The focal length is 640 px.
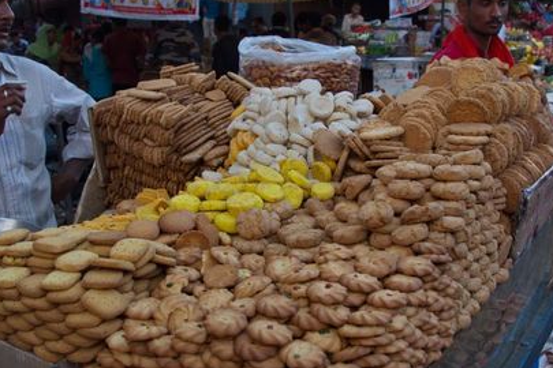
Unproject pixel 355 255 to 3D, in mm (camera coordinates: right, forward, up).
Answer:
(205, 1688, -187)

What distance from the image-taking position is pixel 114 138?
109 inches

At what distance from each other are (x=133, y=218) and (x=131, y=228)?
10.6 inches

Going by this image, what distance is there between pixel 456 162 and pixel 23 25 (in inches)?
573

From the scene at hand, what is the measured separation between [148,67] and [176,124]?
6.72 metres

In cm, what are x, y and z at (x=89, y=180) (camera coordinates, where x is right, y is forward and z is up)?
(-87, 294, 2)

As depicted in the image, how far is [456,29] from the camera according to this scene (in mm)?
3771

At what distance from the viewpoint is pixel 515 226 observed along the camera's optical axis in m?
2.17

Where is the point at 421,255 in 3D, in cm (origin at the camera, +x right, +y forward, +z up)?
(37, 168, -19)

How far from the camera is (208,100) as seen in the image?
2.92 meters

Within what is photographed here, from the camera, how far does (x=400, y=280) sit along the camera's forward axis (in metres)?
1.55

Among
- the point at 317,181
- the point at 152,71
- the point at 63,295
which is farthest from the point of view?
the point at 152,71

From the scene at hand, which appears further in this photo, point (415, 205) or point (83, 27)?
point (83, 27)

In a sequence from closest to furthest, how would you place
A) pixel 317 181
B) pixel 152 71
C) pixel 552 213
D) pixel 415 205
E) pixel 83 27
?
1. pixel 415 205
2. pixel 317 181
3. pixel 552 213
4. pixel 152 71
5. pixel 83 27

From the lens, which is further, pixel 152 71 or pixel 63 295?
pixel 152 71

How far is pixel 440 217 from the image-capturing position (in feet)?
5.77

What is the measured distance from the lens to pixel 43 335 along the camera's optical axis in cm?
149

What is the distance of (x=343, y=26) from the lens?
38.6 feet

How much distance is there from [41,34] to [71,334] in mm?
10307

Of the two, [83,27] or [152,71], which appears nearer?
[152,71]

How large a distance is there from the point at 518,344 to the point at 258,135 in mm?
1280

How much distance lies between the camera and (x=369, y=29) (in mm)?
11211

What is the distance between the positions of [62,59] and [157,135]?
885 cm
